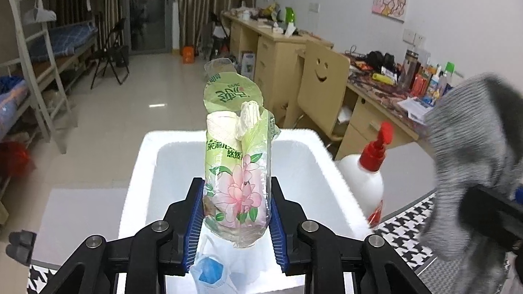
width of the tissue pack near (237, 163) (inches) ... 1.3
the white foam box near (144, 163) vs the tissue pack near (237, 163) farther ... white foam box
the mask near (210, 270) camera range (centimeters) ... 15.5
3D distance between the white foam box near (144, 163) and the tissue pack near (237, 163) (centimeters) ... 10.1
